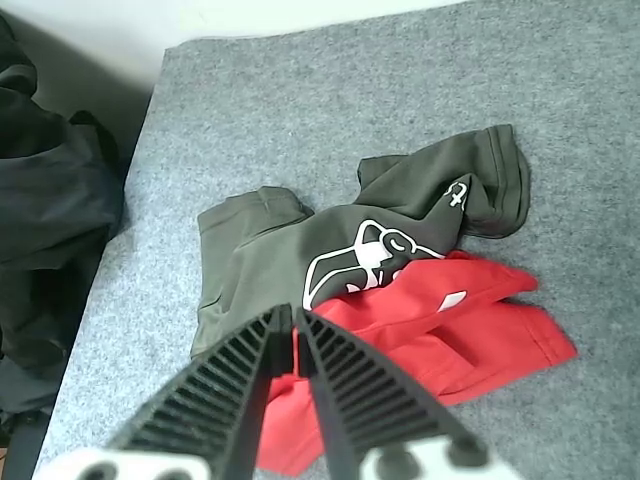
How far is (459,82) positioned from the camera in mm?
403

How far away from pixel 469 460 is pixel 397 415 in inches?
0.65

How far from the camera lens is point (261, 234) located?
13.71 inches

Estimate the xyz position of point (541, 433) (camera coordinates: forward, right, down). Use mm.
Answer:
(296, 146, 126)

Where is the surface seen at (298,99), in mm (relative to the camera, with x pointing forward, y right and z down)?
(465, -20, -146)

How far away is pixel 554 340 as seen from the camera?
30.2 centimetres

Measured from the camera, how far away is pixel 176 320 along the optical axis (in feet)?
1.411

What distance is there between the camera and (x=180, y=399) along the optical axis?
0.305ft

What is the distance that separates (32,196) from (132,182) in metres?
0.107

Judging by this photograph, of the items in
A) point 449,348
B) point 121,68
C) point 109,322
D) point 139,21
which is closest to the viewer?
point 449,348

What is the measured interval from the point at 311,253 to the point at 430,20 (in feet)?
0.904

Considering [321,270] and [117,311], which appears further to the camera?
[117,311]

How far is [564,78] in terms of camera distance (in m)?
0.369

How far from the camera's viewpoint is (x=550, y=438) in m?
0.294

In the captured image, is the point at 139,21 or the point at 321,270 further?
the point at 139,21

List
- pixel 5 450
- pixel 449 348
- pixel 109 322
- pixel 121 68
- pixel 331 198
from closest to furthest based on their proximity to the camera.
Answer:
pixel 449 348 → pixel 331 198 → pixel 109 322 → pixel 121 68 → pixel 5 450

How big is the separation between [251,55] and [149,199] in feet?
0.647

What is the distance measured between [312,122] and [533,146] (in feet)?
0.664

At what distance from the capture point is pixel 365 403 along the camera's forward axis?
92 millimetres

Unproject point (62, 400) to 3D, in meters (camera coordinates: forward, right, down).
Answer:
(0.448, -0.253, 0.158)

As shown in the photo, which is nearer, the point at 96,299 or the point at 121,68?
the point at 96,299

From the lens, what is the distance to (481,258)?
1.109 ft

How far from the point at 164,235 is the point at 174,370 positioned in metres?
0.140
